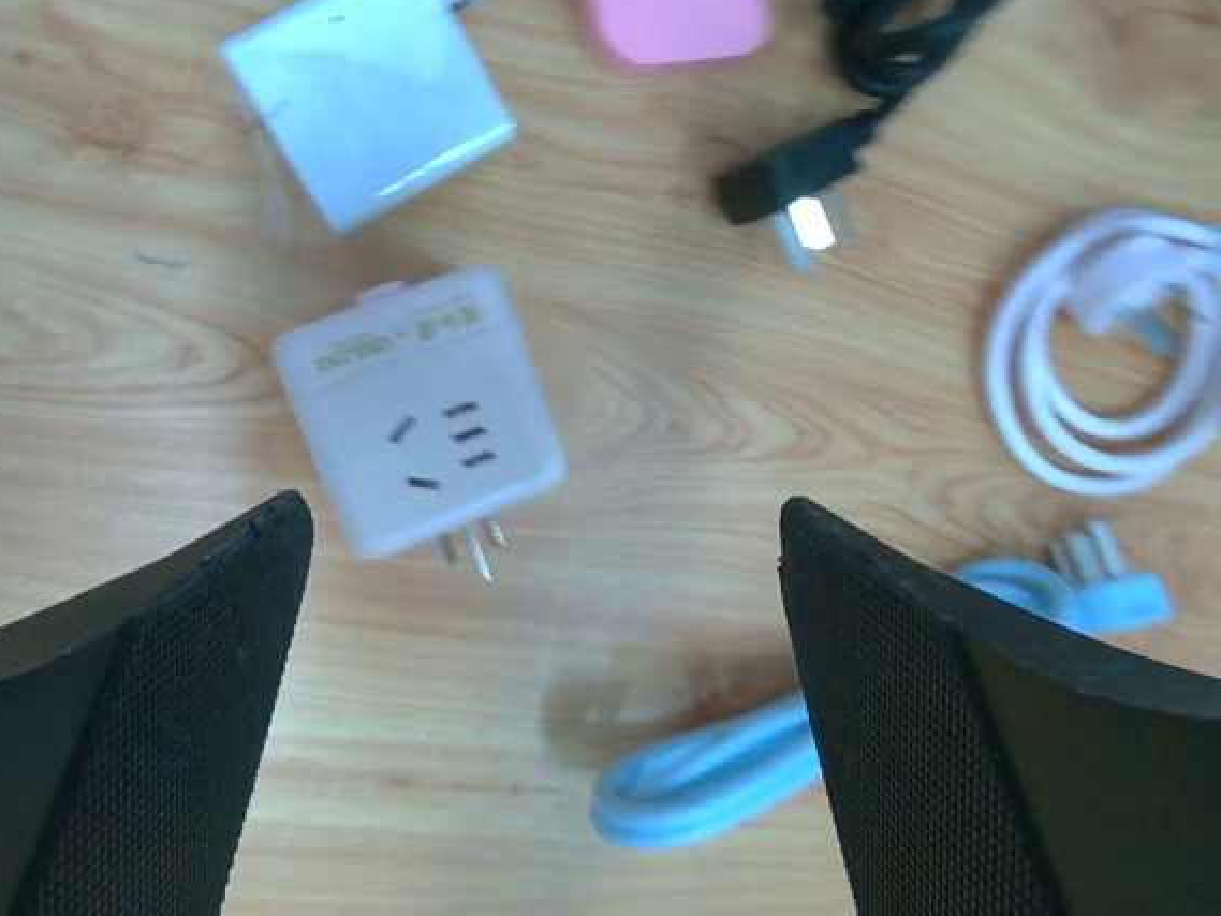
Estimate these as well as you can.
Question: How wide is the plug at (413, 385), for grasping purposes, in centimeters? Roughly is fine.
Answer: 5

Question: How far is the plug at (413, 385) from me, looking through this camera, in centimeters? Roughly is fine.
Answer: 19

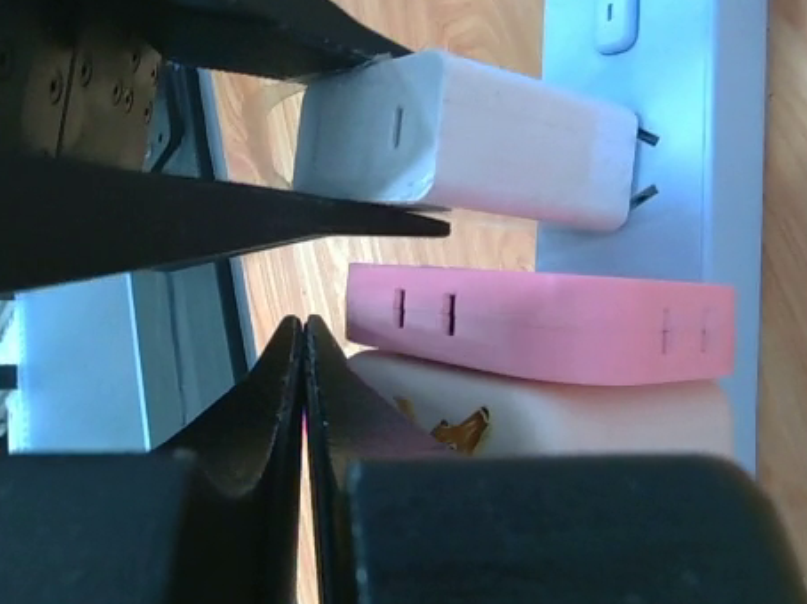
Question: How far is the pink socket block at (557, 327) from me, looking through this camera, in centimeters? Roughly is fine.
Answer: 11

